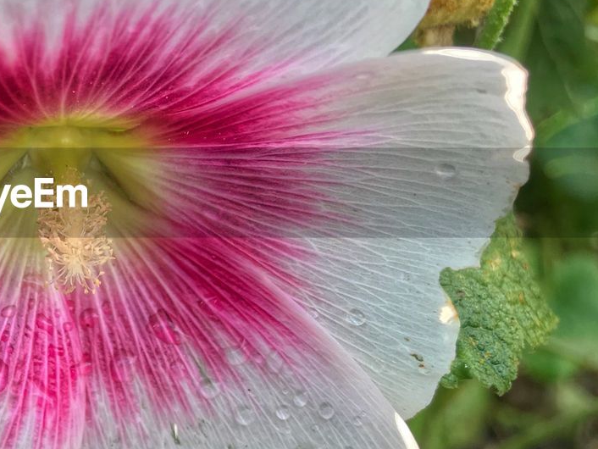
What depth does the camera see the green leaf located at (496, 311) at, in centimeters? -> about 17.4cm
